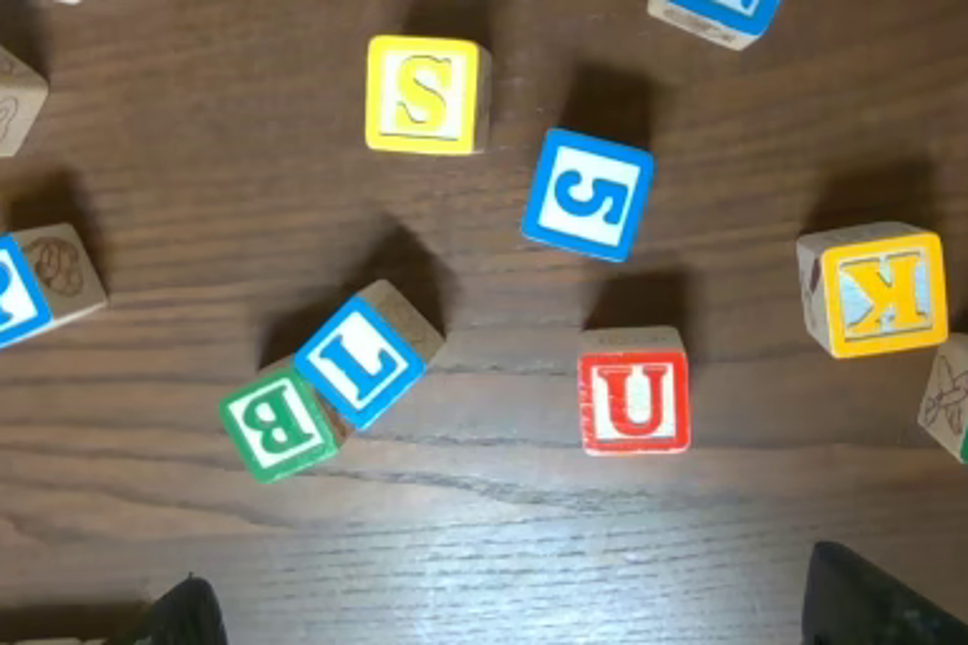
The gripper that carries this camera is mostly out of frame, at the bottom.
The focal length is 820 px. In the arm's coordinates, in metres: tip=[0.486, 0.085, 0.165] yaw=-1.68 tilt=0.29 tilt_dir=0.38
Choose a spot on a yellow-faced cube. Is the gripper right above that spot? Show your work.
Yellow-faced cube: at (427, 71)
Going straight down, the gripper lands at: (564, 346)
Gap right in the image ≈ -0.037 m
Gap up in the image ≈ 0.079 m
Image right, in the arm's axes = (cos(yaw), sin(yaw)) = (cos(-1.68), sin(-1.68)) = (-0.109, -0.994)
Image up, in the arm's axes = (-sin(yaw), cos(yaw)) = (0.994, -0.109)
Move = gap right * image right + gap up * image up = -0.037 * (-0.109, -0.994) + 0.079 * (0.994, -0.109) = (0.083, 0.028) m
New position = tip + move = (0.486, 0.085) + (0.083, 0.028) = (0.569, 0.113) m
Distance to move = sqrt(0.083^2 + 0.028^2) = 0.088 m
Lined up (within 0.02 m)? 0.088 >= 0.02, so no
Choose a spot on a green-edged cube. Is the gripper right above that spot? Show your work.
Green-edged cube: at (286, 432)
Going straight down, the gripper lands at: (564, 346)
Gap right in the image ≈ -0.082 m
Gap up in the image ≈ -0.024 m
Image right, in the arm's axes = (cos(yaw), sin(yaw)) = (cos(-1.68), sin(-1.68)) = (-0.109, -0.994)
Image up, in the arm's axes = (-sin(yaw), cos(yaw)) = (0.994, -0.109)
Move = gap right * image right + gap up * image up = -0.082 * (-0.109, -0.994) + (-0.024) * (0.994, -0.109) = (-0.015, 0.084) m
New position = tip + move = (0.486, 0.085) + (-0.015, 0.084) = (0.471, 0.169) m
Distance to move = sqrt((-0.015)^2 + 0.084^2) = 0.085 m
Lined up (within 0.02 m)? 0.085 >= 0.02, so no
